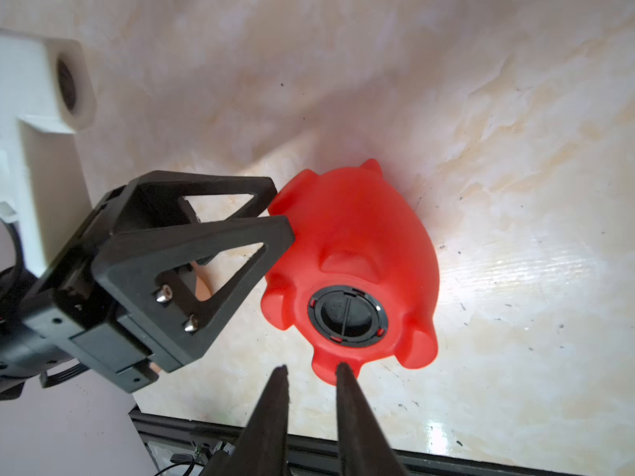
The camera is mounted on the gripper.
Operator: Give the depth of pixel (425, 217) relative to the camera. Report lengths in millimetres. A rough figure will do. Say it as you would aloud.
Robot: two hundred eight millimetres
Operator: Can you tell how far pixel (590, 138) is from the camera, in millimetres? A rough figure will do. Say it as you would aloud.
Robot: one hundred fifty-seven millimetres
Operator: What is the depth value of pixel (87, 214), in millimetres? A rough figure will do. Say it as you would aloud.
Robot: one hundred forty-four millimetres
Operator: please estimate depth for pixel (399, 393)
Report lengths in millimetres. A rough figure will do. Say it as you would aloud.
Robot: two hundred sixty-six millimetres
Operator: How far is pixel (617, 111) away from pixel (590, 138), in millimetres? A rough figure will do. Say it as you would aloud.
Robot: sixteen millimetres
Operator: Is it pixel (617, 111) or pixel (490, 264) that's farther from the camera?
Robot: pixel (490, 264)
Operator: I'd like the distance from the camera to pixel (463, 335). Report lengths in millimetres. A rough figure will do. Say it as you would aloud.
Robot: two hundred twenty-three millimetres
